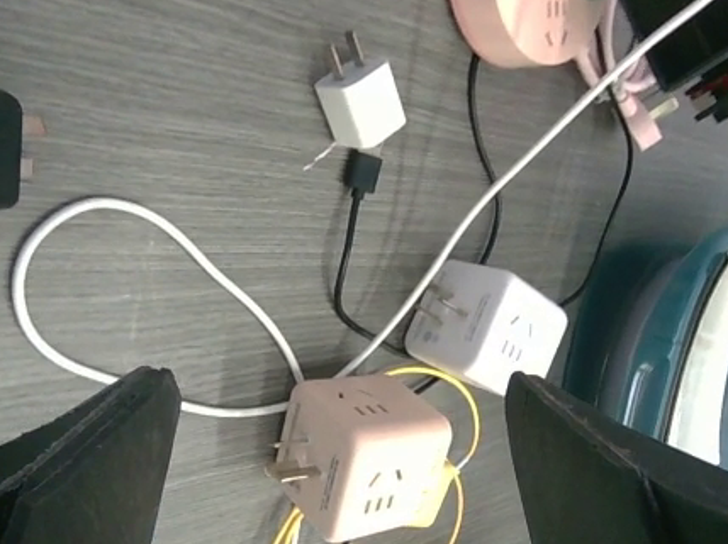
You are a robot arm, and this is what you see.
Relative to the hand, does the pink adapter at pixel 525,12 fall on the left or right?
right
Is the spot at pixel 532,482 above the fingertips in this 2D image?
no
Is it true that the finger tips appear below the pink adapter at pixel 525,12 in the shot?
yes
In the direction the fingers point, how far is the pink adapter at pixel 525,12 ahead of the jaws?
22.6 cm
